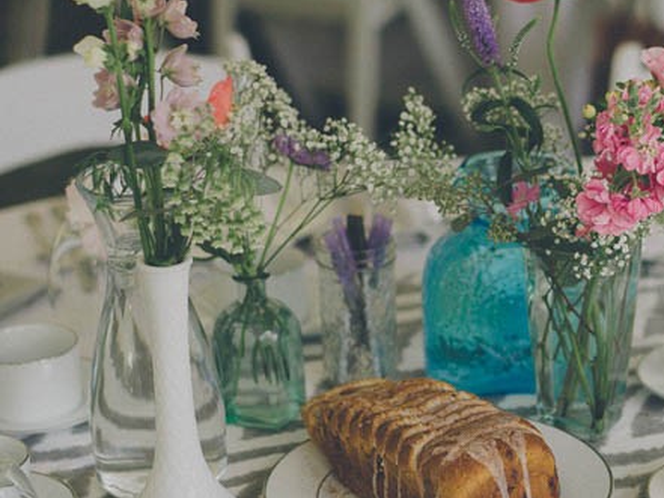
What's the z-distance of the loaf of bread at (434, 459) from the camera? No need to be exact.
1.5 m
The blue glass vase at (478, 307) less wide than 0.15 m?
yes
